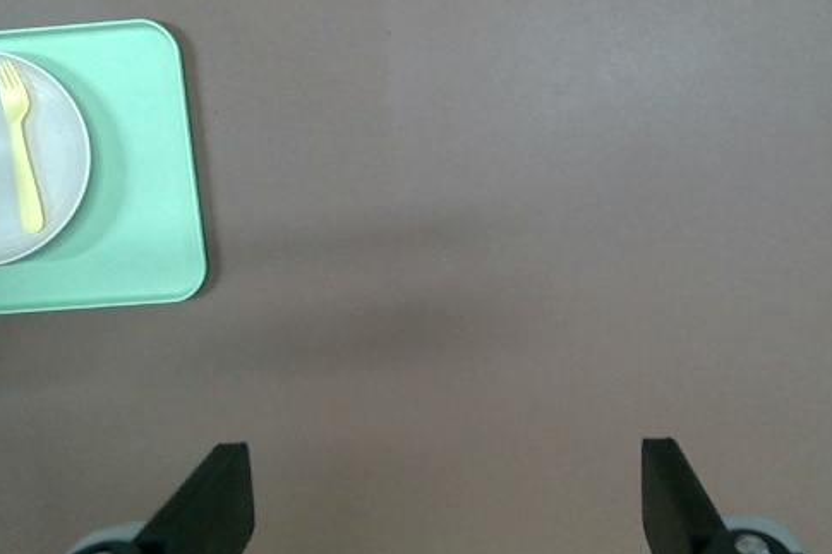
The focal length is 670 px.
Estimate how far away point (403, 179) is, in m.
0.629
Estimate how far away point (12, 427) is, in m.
0.669
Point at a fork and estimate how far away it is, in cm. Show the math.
Location: (12, 86)
Opposite edges: (8, 61), (37, 232)
Size in pixels = √((37 - 8)² + (232 - 61)²) = 173 px
Physical size ≈ 16.1 cm
Depth = focal length · physical size / size in pixels = 670 · 16.1 / 173 = 62.4 cm
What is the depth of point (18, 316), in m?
0.653
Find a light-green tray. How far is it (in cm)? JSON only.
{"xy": [131, 249], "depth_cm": 63.6}
